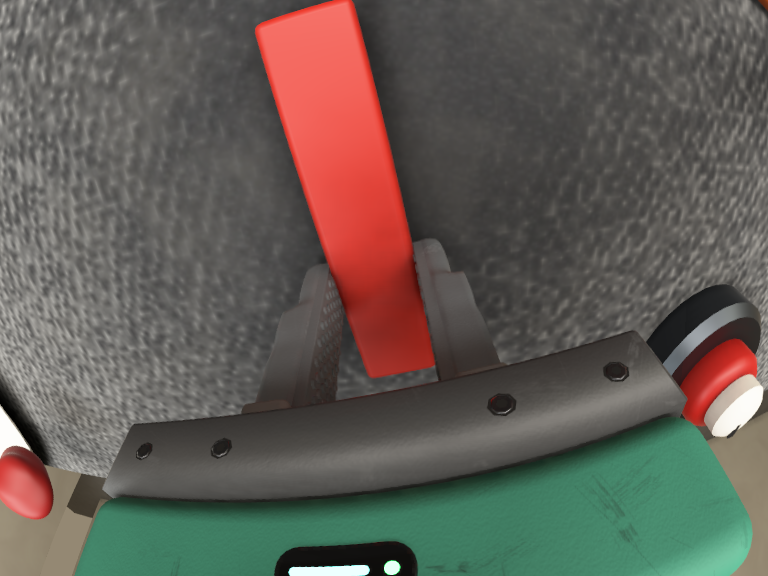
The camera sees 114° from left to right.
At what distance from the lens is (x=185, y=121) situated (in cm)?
12.2

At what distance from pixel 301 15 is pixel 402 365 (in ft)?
0.463

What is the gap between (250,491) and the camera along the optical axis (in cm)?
5.4

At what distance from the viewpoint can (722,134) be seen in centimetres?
12.3

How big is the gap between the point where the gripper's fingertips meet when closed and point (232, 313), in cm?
7.2

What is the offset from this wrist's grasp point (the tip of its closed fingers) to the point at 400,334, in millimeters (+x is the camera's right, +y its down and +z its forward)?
(10, 25, 5)

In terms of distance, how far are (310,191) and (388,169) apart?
0.027 meters

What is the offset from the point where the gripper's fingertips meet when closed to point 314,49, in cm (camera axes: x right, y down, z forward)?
(-1.8, -6.6, -5.3)

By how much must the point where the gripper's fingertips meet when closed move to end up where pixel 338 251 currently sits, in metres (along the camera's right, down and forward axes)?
(-0.014, -0.007, -0.016)

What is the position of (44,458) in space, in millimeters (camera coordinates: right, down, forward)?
(-359, 180, 265)

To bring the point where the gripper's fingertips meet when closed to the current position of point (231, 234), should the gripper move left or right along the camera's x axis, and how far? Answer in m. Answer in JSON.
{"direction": "left", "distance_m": 0.060}

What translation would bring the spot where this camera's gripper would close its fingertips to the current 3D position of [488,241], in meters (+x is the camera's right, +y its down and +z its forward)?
(0.046, -0.013, 0.001)

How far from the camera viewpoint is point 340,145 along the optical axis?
11.6 cm

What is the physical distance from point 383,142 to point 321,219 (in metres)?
0.034

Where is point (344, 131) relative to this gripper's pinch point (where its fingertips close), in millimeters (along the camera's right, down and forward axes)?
(-10, -43, -39)

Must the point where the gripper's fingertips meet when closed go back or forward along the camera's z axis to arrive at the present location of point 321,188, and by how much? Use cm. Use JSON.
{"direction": "back", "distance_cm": 2.9}

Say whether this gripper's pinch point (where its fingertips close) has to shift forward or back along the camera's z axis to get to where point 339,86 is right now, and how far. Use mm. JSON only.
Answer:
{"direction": "back", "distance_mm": 46}

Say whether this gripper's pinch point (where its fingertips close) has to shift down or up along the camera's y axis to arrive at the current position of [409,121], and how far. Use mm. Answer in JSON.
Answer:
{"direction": "up", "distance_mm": 53}

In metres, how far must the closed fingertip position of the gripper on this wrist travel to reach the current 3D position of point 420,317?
0.025

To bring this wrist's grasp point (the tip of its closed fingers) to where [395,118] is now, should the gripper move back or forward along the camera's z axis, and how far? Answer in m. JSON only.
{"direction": "back", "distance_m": 0.026}
